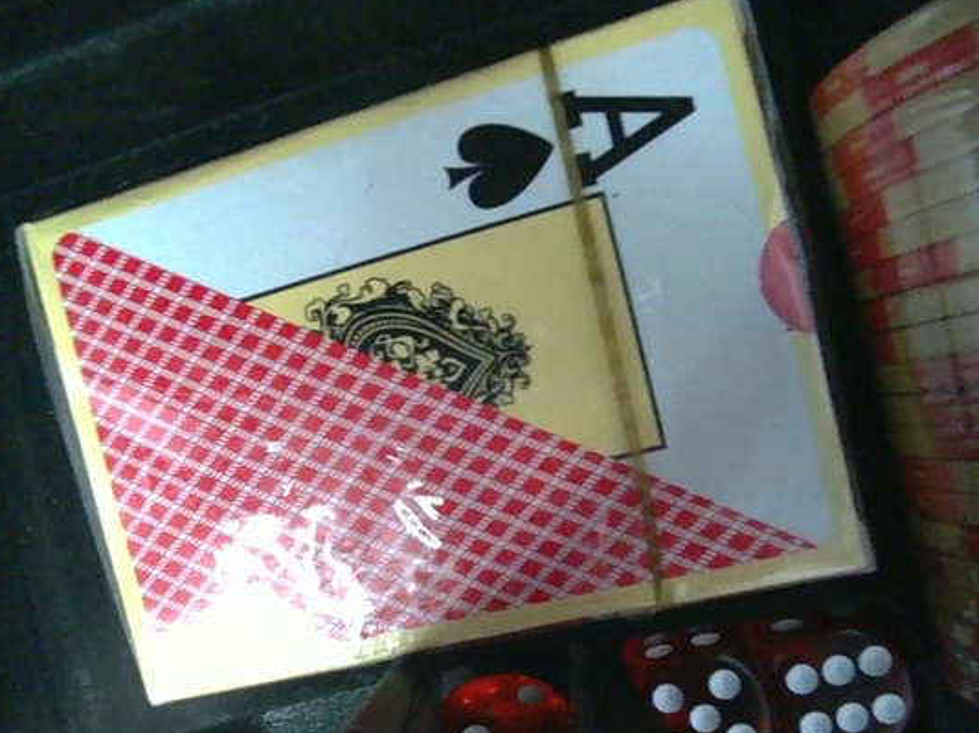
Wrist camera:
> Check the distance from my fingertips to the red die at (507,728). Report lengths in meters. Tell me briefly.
From the fingertips, the distance to the red die at (507,728) comes to 0.008 m.
